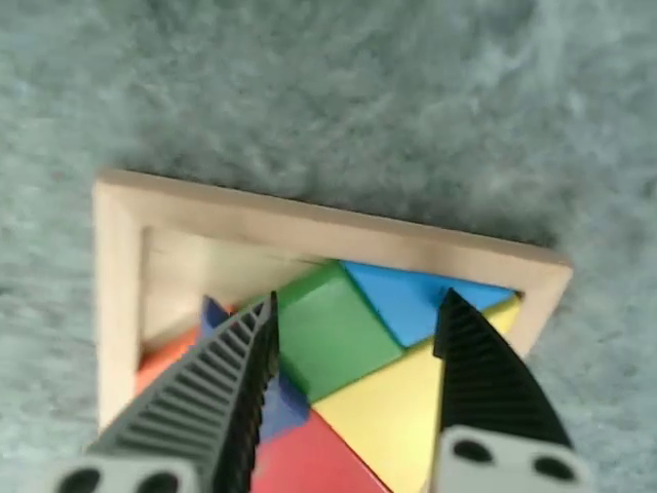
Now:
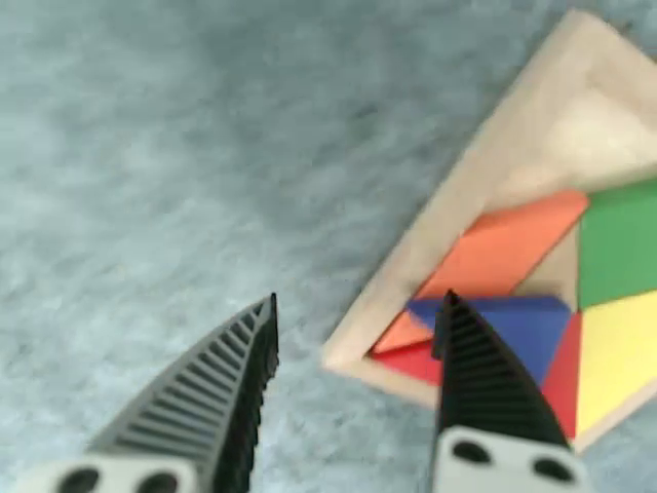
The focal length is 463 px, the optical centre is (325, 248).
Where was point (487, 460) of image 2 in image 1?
on the gripper
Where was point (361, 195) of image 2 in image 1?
[69, 350]
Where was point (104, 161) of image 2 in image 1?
out of view
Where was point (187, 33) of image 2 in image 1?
out of view
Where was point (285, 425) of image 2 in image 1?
out of view
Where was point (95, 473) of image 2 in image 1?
on the gripper
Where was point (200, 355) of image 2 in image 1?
on the gripper
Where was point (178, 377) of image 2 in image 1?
on the gripper
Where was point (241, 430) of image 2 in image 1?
on the gripper
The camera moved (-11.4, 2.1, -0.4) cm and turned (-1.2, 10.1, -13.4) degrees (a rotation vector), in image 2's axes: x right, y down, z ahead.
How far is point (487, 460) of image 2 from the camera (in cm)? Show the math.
Same point in image 1: it moves with the camera, so can't triangulate
Estimated depth: about 7.3 cm
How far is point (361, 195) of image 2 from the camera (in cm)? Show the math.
Same point in image 1: (69, 350)
Lens distortion: small
With the camera's turn undone = (69, 350) rotated by (1.2, -10.1, 13.4) degrees = (-67, 272)
Disparity in x = -67 - 361 = -428 px
Pixels from centre = -67 - 325 = -392 px
Depth = (focal length * move right - pixels from centre * move ahead) / disparity = (463 * (-11.4) - (-392) * (-0.4)) / (-428) = (-5278.2 - 156.8) / (-428) = -5435 / (-428) = 12.7 cm
